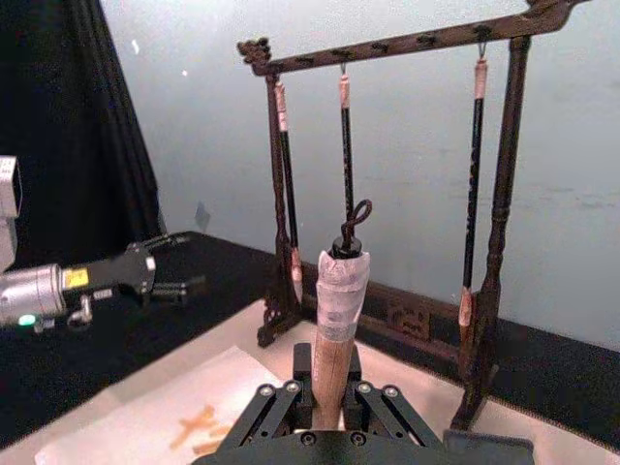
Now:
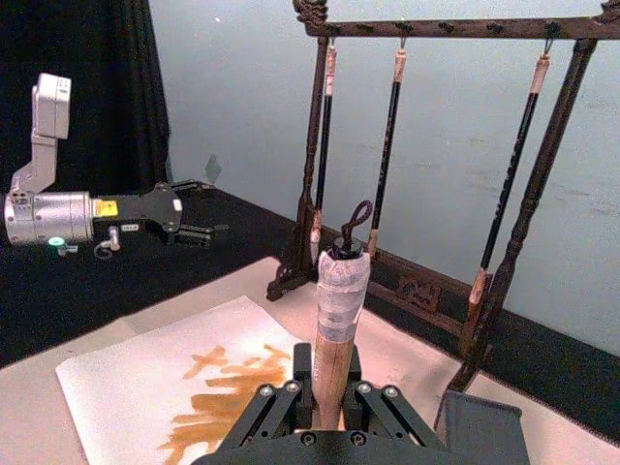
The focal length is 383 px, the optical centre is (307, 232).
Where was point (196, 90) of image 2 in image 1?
[175, 143]
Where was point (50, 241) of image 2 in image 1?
[21, 320]
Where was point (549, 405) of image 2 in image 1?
[571, 427]
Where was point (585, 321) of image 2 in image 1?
[598, 323]
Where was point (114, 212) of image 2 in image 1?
[85, 281]
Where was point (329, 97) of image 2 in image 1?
[285, 132]
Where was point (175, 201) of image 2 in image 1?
[148, 260]
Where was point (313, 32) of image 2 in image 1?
[260, 72]
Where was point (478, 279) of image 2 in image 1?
[463, 299]
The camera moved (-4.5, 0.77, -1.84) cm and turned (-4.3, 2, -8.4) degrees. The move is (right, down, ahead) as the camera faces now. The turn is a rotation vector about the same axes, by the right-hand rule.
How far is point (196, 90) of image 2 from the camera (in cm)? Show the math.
Match in image 1: (175, 143)
Lens distortion: small
Corrected for the turn = (175, 143) rotated by (4.3, -2, 8.4) degrees = (174, 91)
Parallax in x = 174 - 196 = -22 px
Pixels from centre = 174 - 307 = -133 px
Depth = (focal length * move right - pixels from centre * move ahead) / parallax = (383 * (-4.5) - (-133) * (-1.84)) / (-22) = (-1723.5 - 244.72) / (-22) = -1968.22 / (-22) = 89.5 cm
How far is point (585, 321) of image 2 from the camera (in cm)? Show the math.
Match in image 1: (598, 323)
Lens distortion: small
Corrected for the turn = (598, 323) rotated by (4.3, -2, 8.4) degrees = (559, 330)
Parallax in x = 559 - 585 = -26 px
Pixels from centre = 559 - 307 = 252 px
Depth = (focal length * move right - pixels from centre * move ahead) / parallax = (383 * (-4.5) - 252 * (-1.84)) / (-26) = (-1723.5 - (-463.68)) / (-26) = -1259.82 / (-26) = 48.5 cm
